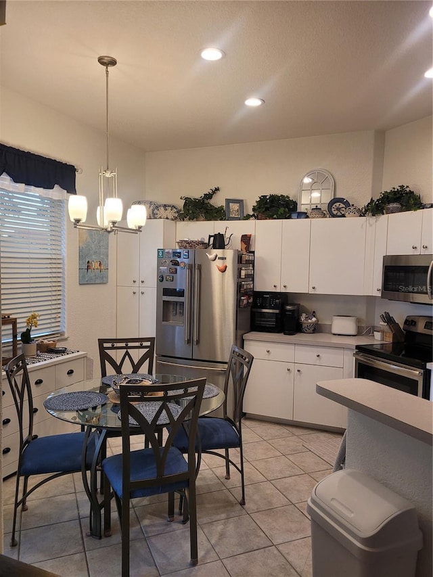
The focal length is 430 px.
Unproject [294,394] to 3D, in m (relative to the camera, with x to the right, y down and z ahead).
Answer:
(0.75, 1.02, 4.10)

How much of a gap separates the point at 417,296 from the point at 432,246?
434 mm

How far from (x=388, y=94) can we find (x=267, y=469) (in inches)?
121

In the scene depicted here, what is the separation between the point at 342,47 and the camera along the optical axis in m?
2.61

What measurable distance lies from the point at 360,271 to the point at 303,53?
6.78 feet

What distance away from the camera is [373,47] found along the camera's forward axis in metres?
2.59

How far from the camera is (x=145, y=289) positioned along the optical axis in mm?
4625

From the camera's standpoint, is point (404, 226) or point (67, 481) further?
point (404, 226)

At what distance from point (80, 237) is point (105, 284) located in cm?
63

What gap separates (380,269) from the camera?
3.96 m

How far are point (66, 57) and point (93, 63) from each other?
0.17 meters

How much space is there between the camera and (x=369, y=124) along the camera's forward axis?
4.03 metres

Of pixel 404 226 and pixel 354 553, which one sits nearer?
pixel 354 553

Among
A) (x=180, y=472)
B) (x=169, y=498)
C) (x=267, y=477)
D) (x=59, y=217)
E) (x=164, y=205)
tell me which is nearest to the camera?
(x=180, y=472)

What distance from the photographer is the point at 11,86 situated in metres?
3.33

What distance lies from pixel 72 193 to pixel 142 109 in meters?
1.01

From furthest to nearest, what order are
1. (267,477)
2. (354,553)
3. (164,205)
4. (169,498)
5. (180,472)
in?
(164,205)
(267,477)
(169,498)
(180,472)
(354,553)

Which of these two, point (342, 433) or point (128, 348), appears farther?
point (342, 433)

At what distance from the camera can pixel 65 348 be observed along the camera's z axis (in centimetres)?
382

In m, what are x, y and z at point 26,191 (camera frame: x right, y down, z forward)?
(-1.61, -0.82, 3.60)

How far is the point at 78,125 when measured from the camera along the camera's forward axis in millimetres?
4094

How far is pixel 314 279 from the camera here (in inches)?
167

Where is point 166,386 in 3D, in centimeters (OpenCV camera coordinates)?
(-24, 48, 208)
